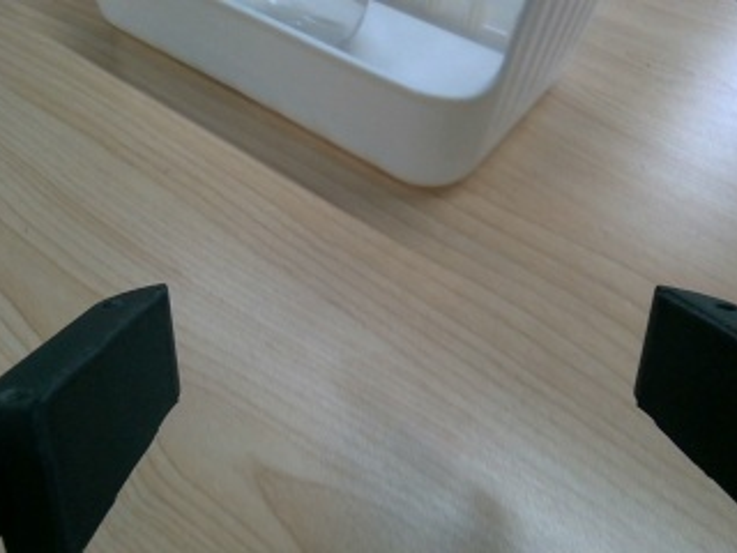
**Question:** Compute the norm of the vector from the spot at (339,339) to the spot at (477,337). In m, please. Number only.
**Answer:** 0.05

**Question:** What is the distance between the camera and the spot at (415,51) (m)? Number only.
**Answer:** 0.26

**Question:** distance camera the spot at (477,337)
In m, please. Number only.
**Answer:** 0.16

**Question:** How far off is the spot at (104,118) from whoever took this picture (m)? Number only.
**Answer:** 0.22

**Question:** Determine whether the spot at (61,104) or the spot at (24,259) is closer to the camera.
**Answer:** spot at (24,259)

